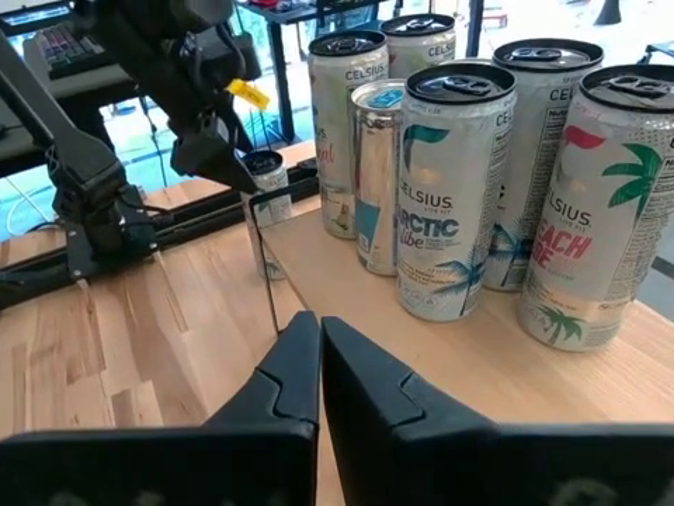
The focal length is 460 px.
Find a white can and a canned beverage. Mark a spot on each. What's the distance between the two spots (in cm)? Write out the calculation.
White can: pixel (419, 33), depth ≈ 31.5 cm
Canned beverage: pixel (350, 56), depth ≈ 29.8 cm
Difference across the image ≈ 5.6 cm
Depth difference = 31.5 − 29.8 = 1.7 cm
Straight-line distance = √(difference across the image² + depth difference²) = √(5.6² + 1.7²) = 5.9 cm
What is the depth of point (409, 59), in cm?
31.9
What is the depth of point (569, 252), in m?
0.238
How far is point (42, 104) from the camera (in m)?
0.546
